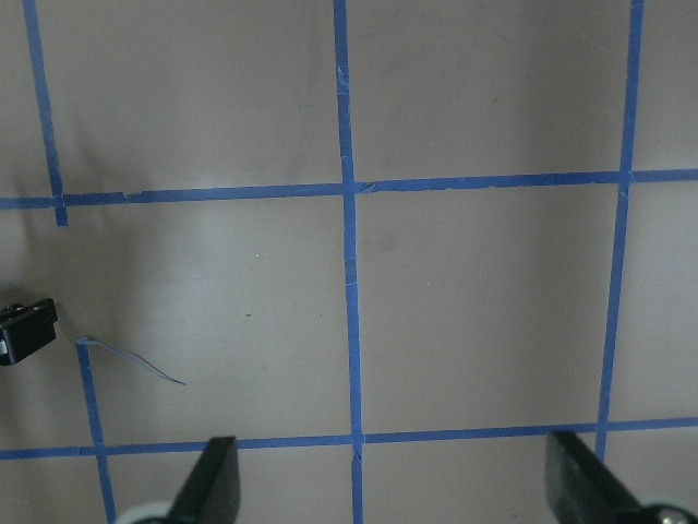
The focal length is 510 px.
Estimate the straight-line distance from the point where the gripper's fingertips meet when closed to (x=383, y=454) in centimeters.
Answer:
35.9

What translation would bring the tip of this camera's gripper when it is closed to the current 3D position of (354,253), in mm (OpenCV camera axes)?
(-9, -65, 287)

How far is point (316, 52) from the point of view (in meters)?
0.41

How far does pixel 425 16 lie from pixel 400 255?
0.20m

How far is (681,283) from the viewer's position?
46.1cm

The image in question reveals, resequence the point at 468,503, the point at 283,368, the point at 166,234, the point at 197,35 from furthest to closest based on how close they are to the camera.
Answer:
1. the point at 468,503
2. the point at 283,368
3. the point at 166,234
4. the point at 197,35

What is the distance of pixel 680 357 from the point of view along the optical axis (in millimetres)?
478

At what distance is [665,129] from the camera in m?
0.43

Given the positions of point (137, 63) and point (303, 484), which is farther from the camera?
point (303, 484)

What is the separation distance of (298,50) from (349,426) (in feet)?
1.11

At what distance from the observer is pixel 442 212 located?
0.44 m

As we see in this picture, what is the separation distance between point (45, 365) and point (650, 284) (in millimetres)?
558

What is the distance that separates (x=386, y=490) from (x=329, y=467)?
0.204 feet

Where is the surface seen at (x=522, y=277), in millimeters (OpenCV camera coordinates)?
(154, 14, 456)

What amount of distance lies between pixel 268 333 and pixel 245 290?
45 mm

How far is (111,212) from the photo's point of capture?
434mm

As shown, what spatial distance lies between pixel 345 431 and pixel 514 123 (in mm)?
319

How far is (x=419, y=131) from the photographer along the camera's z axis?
425mm

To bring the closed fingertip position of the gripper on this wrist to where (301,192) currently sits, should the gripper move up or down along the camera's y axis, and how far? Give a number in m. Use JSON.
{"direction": "up", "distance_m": 0.117}

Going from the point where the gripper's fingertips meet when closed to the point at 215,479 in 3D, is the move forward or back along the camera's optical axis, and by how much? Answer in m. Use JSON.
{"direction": "back", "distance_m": 0.039}

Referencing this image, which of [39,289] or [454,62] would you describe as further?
[39,289]

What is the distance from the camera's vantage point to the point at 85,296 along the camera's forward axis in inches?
17.73

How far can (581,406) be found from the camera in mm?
488

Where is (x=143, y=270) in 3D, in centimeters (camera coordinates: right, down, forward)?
(-18.3, 0.7, 44.6)

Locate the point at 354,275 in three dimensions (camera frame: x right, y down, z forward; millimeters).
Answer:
(3, 12, 452)

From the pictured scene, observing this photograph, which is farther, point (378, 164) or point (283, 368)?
point (283, 368)

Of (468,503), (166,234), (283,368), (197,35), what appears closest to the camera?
(197,35)
